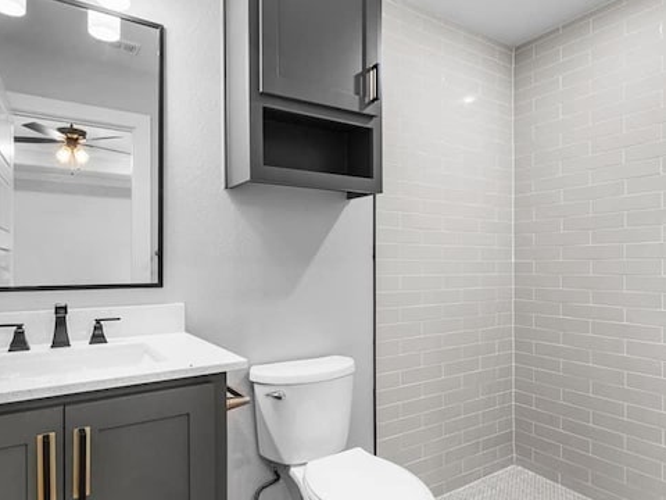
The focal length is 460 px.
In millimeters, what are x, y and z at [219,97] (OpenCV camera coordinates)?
(-446, -594, 1786)

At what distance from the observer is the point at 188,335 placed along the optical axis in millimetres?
1612

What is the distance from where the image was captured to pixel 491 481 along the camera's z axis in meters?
2.56

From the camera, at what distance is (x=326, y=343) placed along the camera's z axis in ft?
6.73

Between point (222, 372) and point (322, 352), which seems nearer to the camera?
point (222, 372)

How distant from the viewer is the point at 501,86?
2754mm

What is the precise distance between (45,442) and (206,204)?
39.0 inches

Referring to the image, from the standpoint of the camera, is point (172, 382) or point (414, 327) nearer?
point (172, 382)

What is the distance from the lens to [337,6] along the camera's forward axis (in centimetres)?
175

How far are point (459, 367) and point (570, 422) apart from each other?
0.63 m

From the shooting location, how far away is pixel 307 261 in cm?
200

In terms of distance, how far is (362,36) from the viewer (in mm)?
1814

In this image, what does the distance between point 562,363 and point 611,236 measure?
2.33 ft

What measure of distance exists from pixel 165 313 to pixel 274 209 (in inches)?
24.0

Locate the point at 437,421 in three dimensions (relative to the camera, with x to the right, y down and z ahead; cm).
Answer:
(54, 90, 241)

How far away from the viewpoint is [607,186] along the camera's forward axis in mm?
2360

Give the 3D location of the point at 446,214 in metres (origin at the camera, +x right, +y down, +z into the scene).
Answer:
(0.59, -0.19, 2.47)

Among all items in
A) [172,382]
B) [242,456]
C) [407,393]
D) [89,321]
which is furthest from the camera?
[407,393]

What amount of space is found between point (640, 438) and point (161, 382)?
2238mm

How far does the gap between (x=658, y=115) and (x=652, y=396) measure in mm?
1289

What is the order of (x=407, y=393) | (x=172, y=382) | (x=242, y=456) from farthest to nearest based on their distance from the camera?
1. (x=407, y=393)
2. (x=242, y=456)
3. (x=172, y=382)

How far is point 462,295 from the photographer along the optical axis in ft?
8.32

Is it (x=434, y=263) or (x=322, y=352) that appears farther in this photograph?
(x=434, y=263)
